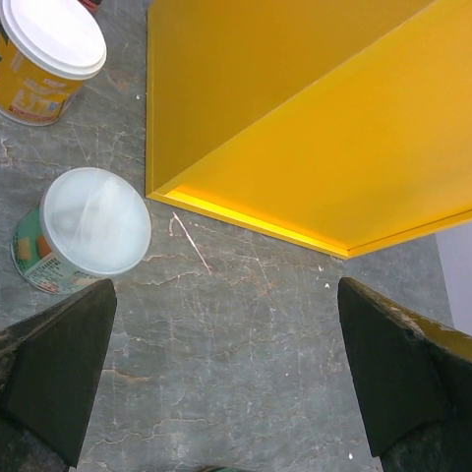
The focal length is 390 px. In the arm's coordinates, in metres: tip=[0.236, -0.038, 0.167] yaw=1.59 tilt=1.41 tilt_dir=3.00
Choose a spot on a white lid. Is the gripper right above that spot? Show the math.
White lid: at (57, 33)
Spot straight below the gripper: (58, 344)
Offset right in the picture ≈ -0.066 m
Offset up in the picture ≈ 0.175 m
Picture right, in the arm's axes = (cos(yaw), sin(yaw)) = (cos(1.59), sin(1.59)) = (-0.019, 1.000)
Picture up, in the arm's axes = (-sin(yaw), cos(yaw)) = (-1.000, -0.019)
Move = offset right × picture right + offset up × picture up = -0.066 × (-0.019, 1.000) + 0.175 × (-1.000, -0.019) = (-0.174, -0.069) m
New position = tip + move = (0.236, -0.038) + (-0.174, -0.069) = (0.062, -0.107) m
Length of the move = √((-0.174)² + (-0.069)²) = 0.187 m
Lined up (within 0.02 m)? 0.187 ≥ 0.02, so no
